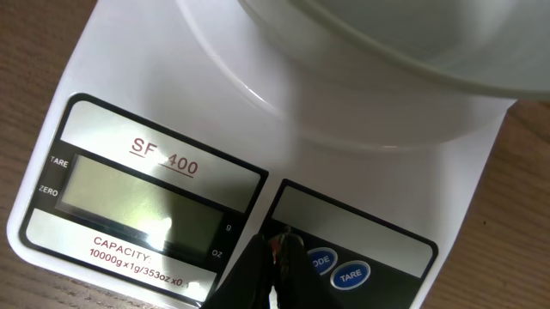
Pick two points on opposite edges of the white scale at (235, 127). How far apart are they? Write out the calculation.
Physical size ≈ 16.3 cm
Edges: (32, 154), (487, 154)
Size in the image = 487 - 32 = 455 px
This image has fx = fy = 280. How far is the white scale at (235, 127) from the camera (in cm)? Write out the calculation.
Distance = focal length · physical size / size in the image = 280 · 16.3 / 455 = 10.0 cm
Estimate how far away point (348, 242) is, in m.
0.104
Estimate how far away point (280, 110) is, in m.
0.095
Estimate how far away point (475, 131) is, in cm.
10.7
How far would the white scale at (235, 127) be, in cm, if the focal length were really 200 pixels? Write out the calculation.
Distance = focal length · physical size / size in the image = 200 · 16.3 / 455 = 7.2 cm
